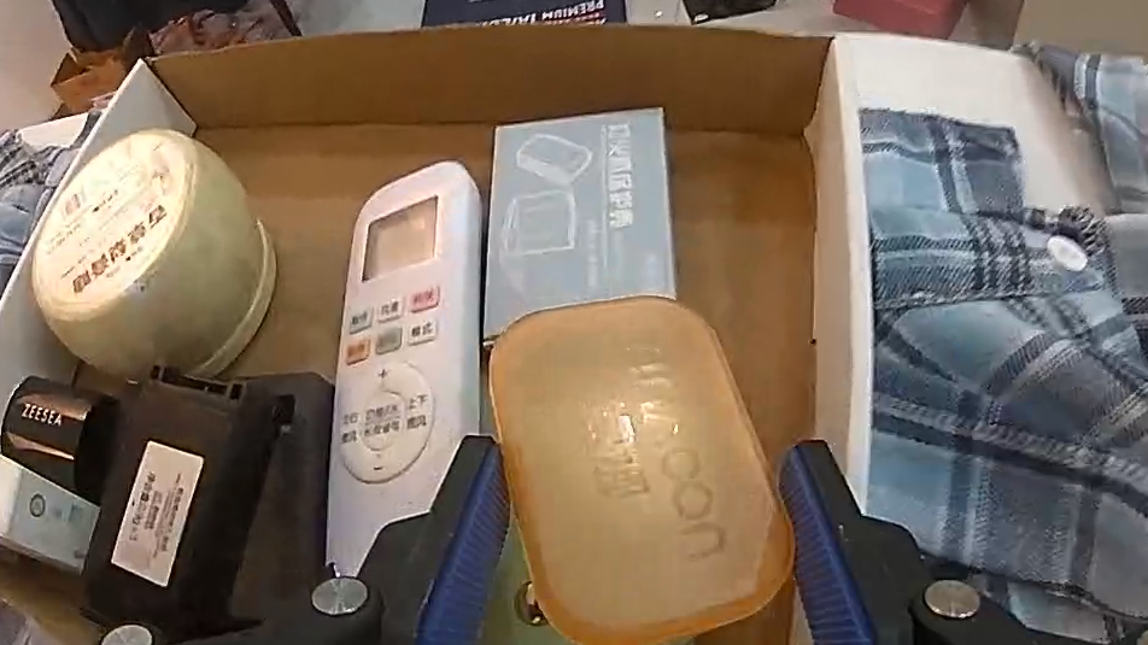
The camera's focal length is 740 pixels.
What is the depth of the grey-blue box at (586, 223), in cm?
18.4
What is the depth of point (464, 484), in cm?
10.2
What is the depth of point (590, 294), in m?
0.17
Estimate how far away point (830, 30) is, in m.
1.36
